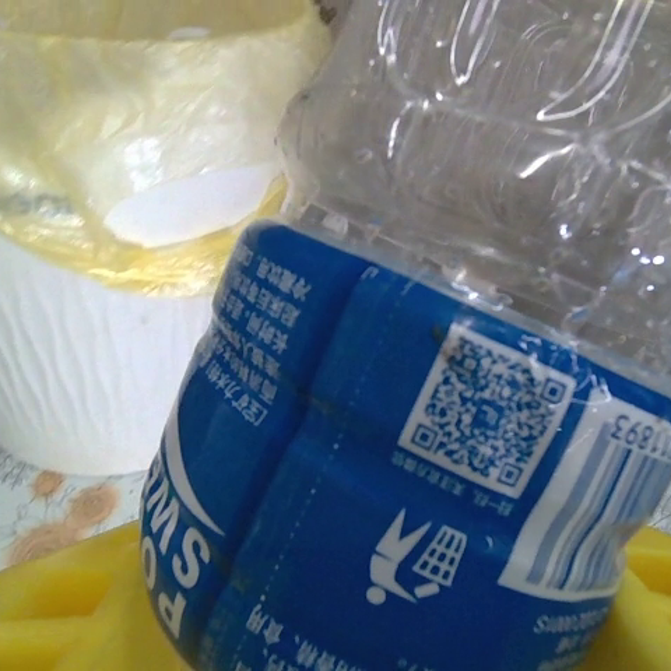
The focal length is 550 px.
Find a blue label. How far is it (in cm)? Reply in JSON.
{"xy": [399, 481], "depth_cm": 5.2}
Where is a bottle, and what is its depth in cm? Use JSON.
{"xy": [427, 429], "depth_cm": 5.1}
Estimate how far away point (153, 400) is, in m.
0.35
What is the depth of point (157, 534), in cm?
6.4
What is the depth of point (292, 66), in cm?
25.2
